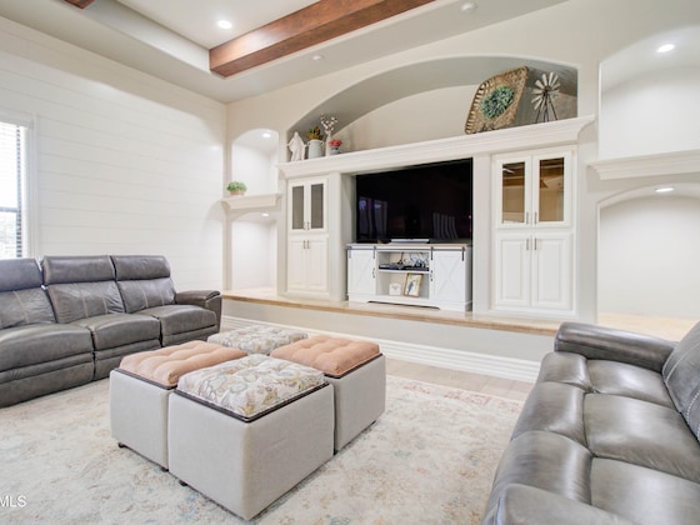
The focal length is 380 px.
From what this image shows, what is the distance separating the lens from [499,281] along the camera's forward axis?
12.2 feet

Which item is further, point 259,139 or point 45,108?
point 259,139

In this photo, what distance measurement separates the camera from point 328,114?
198 inches

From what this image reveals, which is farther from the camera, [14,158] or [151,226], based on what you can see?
[151,226]

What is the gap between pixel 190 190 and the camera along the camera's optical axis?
5.18 metres

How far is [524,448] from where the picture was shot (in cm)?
119

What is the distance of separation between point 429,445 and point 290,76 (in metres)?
4.36

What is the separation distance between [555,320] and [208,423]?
3.03m

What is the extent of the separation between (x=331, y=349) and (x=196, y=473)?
97 centimetres

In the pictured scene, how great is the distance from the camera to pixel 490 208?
375cm

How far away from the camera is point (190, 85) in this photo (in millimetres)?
4955

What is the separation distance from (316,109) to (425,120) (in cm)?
137

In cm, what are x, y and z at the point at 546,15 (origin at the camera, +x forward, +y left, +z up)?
(342, -172, 217)

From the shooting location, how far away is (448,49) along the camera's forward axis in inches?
152

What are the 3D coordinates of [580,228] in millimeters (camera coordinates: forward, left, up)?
(3331, -1962, 292)

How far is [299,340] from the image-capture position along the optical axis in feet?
8.75

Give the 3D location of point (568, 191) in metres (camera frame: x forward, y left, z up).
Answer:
(3.41, -1.90, 0.62)

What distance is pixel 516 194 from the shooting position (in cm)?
365

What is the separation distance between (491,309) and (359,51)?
301 cm

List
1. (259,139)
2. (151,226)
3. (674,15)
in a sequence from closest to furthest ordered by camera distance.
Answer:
(674,15), (151,226), (259,139)

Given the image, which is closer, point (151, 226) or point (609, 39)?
point (609, 39)

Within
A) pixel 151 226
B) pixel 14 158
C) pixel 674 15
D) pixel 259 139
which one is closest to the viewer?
pixel 674 15

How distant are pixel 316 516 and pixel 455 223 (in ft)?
10.5
